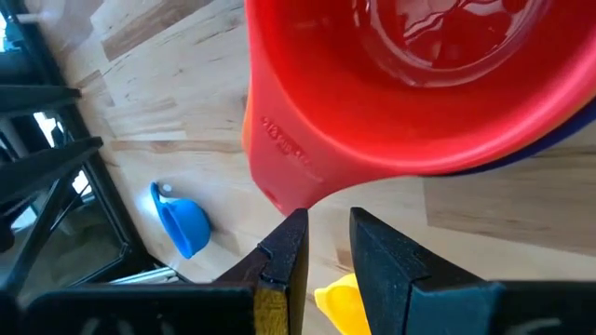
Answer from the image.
| fingers to the yellow cup at pixel (x=338, y=299) forward along the approach axis | 0.05 metres |
| fingertip distance (the red cup at pixel (x=406, y=87)) | 0.05 metres |
| wrist cam up-down from the gripper axis to the yellow cup at pixel (x=338, y=299) | 0.09 metres down |
| the yellow cup at pixel (x=338, y=299) left/right of gripper | right |
